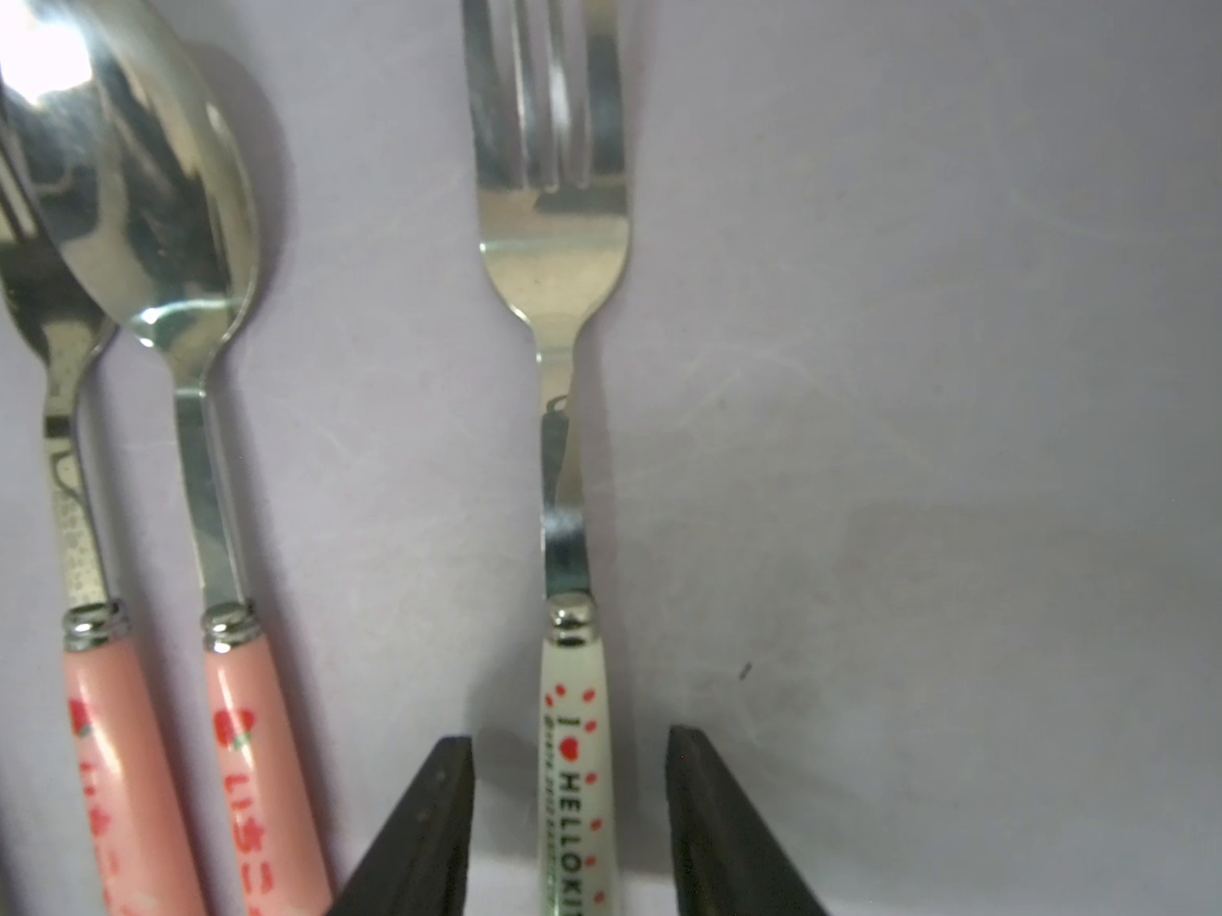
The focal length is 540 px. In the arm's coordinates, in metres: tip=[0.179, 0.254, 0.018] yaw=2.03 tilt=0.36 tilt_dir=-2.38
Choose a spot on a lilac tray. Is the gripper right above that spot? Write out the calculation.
Lilac tray: at (969, 400)
Going straight down, the gripper lands at: (567, 764)
Gap right in the image ≈ 0.063 m
Gap up in the image ≈ 0.060 m
Image right, in the arm's axes = (cos(yaw), sin(yaw)) = (cos(2.03), sin(2.03)) = (-0.443, 0.896)
Image up, in the arm's axes = (-sin(yaw), cos(yaw)) = (-0.896, -0.443)
Move = gap right * image right + gap up * image up = 0.063 * (-0.443, 0.896) + 0.060 * (-0.896, -0.443) = (-0.082, 0.030) m
Target = tip + move = (0.179, 0.254) + (-0.082, 0.030) = (0.097, 0.284) m
Distance to move = sqrt((-0.082)^2 + 0.030^2) = 0.087 m
Lined up (within 0.02 m)? 0.087 >= 0.02, so no
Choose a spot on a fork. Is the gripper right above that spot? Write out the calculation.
Fork: at (555, 258)
Going straight down, the gripper lands at: (567, 764)
Gap right in the image ≈ -0.002 m
Gap up in the image ≈ 0.081 m
Image right, in the arm's axes = (cos(yaw), sin(yaw)) = (cos(2.03), sin(2.03)) = (-0.443, 0.896)
Image up, in the arm's axes = (-sin(yaw), cos(yaw)) = (-0.896, -0.443)
Move = gap right * image right + gap up * image up = -0.002 * (-0.443, 0.896) + 0.081 * (-0.896, -0.443) = (-0.072, -0.038) m
Target = tip + move = (0.179, 0.254) + (-0.072, -0.038) = (0.107, 0.216) m
Distance to move = sqrt((-0.072)^2 + (-0.038)^2) = 0.081 m
Lined up (within 0.02 m)? 0.081 >= 0.02, so no
